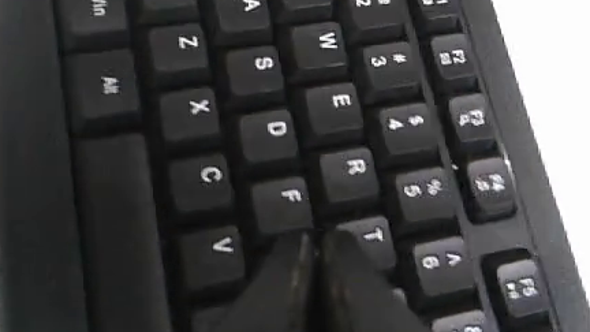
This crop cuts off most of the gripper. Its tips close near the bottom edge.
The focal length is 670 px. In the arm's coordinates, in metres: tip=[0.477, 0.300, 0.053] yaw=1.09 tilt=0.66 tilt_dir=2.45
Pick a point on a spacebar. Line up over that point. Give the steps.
Spacebar: pixel (131, 324)
Spot straight below the gripper: (268, 319)
Offset right in the picture ≈ -0.035 m
Offset up in the picture ≈ -0.002 m
Picture right, in the arm's axes = (cos(yaw), sin(yaw)) = (cos(1.09), sin(1.09)) = (0.462, 0.887)
Picture up, in the arm's axes = (-sin(yaw), cos(yaw)) = (-0.887, 0.462)
Move = offset right × picture right + offset up × picture up = -0.035 × (0.462, 0.887) + (-0.002) × (-0.887, 0.462) = (-0.014, -0.032) m
Target = tip + move = (0.477, 0.300) + (-0.014, -0.032) = (0.463, 0.268) m
Length of the move = √((-0.014)² + (-0.032)²) = 0.035 m
Already lined up (within 0.02 m)? 0.035 ≥ 0.02, so no
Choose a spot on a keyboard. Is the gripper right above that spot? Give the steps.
Keyboard: pixel (241, 59)
Spot straight below the gripper: (268, 319)
Offset right in the picture ≈ -0.013 m
Offset up in the picture ≈ 0.066 m
Picture right, in the arm's axes = (cos(yaw), sin(yaw)) = (cos(1.09), sin(1.09)) = (0.462, 0.887)
Picture up, in the arm's axes = (-sin(yaw), cos(yaw)) = (-0.887, 0.462)
Move = offset right × picture right + offset up × picture up = -0.013 × (0.462, 0.887) + 0.066 × (-0.887, 0.462) = (-0.065, 0.019) m
Target = tip + move = (0.477, 0.300) + (-0.065, 0.019) = (0.412, 0.319) m
Length of the move = √((-0.065)² + 0.019²) = 0.068 m
Lined up (within 0.02 m)? 0.068 ≥ 0.02, so no
